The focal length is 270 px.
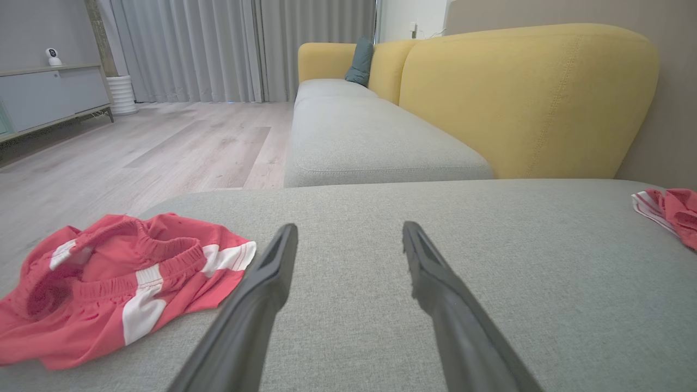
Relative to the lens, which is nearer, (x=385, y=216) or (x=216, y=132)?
(x=385, y=216)

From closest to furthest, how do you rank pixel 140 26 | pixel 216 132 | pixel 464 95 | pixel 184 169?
pixel 464 95, pixel 184 169, pixel 216 132, pixel 140 26

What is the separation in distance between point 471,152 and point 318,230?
23.99 inches

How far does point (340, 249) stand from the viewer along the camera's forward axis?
0.311 metres

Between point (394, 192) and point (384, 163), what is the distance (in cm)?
23.5

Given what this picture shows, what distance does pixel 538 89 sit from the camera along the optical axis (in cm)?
62.1

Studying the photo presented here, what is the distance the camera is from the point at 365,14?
3229mm

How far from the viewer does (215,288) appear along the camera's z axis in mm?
257

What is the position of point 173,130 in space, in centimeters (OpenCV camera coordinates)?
(-146.5, -64.8, 219.0)

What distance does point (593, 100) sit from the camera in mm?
584

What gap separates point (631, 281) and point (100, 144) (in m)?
2.670

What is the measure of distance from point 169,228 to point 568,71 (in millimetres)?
807

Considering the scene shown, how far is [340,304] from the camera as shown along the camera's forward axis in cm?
24.6

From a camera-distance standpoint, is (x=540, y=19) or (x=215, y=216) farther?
(x=540, y=19)

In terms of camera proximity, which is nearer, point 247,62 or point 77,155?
point 77,155

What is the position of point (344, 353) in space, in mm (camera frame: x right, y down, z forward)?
(-3, 115, 208)

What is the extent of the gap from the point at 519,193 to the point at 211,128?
242.3 cm

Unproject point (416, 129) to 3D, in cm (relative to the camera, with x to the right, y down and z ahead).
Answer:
(23.2, -26.7, 90.3)

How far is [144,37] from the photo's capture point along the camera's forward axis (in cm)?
301.6

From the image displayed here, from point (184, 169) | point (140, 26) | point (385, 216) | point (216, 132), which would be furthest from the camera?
point (140, 26)

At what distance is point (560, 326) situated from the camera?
22.8cm

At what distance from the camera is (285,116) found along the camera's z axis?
2.788m

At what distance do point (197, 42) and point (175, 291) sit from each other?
392.1cm
